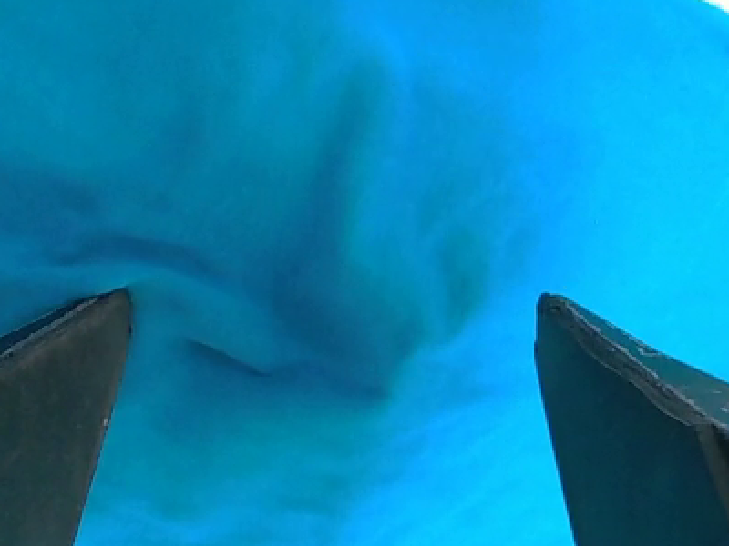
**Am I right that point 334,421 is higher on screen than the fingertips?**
No

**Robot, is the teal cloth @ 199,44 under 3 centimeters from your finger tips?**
No

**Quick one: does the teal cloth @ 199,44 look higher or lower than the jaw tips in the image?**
Higher

